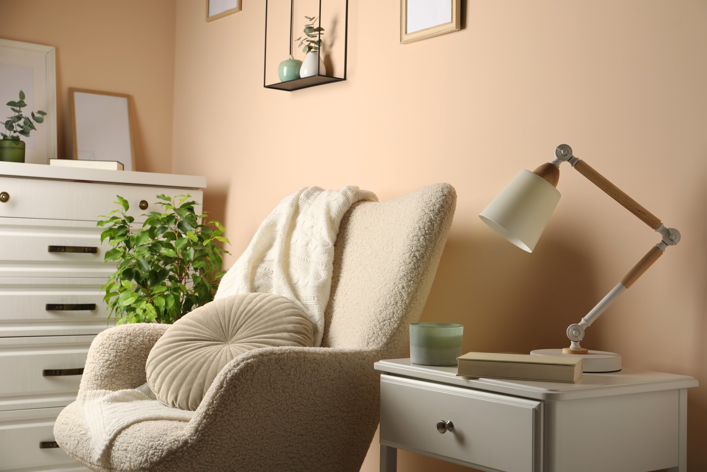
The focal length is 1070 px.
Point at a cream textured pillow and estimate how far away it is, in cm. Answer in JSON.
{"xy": [221, 343], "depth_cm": 231.9}
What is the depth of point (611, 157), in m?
2.137
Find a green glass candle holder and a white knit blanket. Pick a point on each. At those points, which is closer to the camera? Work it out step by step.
Green glass candle holder: pixel (435, 343), depth ~ 199.1 cm
White knit blanket: pixel (295, 251), depth ~ 254.3 cm
Depths: 199.1 < 254.3
Closer to the camera: green glass candle holder
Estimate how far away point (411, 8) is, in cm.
258.9
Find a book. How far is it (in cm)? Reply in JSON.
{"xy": [520, 366], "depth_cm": 183.9}
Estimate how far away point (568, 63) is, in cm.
222.2
